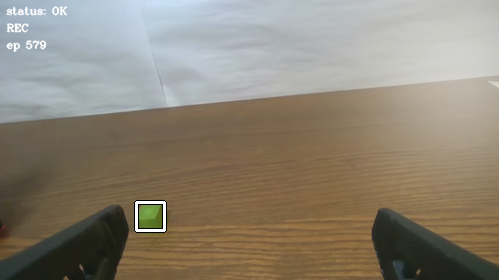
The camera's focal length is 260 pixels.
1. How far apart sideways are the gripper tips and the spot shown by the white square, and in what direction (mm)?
left 124 mm
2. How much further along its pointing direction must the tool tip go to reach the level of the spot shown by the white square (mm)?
158 mm
